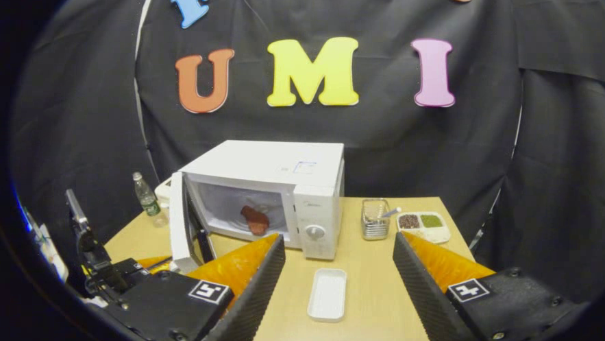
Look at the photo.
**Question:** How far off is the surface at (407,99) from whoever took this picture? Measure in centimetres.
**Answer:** 71

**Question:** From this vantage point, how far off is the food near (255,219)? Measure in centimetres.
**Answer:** 66

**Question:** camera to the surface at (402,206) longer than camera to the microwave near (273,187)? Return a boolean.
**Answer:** True

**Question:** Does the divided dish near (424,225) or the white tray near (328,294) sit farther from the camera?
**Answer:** divided dish

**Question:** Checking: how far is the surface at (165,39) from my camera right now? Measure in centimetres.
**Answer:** 74

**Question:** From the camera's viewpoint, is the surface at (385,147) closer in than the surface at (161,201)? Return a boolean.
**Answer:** False

